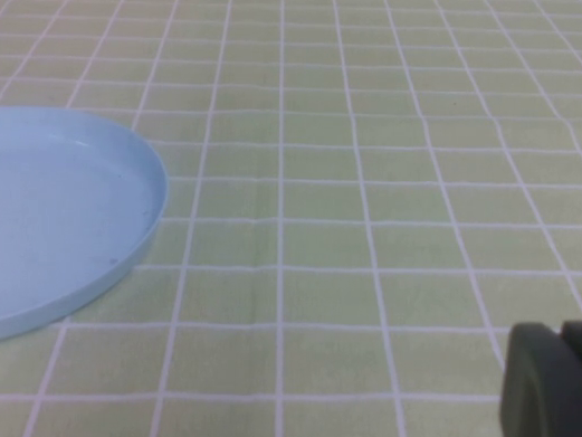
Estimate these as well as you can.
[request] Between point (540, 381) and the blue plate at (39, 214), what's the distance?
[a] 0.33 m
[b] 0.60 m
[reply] a
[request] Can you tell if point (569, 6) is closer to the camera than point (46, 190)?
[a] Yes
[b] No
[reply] b
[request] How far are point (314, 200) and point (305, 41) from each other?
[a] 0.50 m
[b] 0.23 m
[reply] b
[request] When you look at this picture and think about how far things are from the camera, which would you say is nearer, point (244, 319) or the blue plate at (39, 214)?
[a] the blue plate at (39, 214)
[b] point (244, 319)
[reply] b
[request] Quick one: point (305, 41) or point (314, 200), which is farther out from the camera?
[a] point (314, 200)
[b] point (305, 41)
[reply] b
